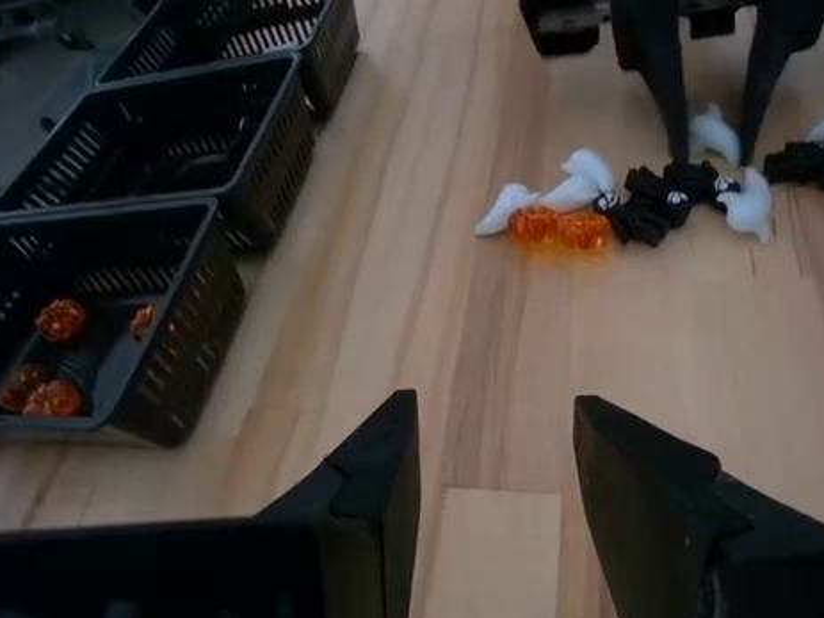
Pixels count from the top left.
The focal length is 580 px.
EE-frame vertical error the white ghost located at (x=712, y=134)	Up: 48 mm
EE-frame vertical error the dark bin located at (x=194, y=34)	Up: 113 mm
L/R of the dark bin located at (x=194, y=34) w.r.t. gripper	Left
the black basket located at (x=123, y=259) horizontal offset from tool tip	Left: 185 mm
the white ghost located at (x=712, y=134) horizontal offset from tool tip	Right: 97 mm
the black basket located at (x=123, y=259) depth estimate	285 mm
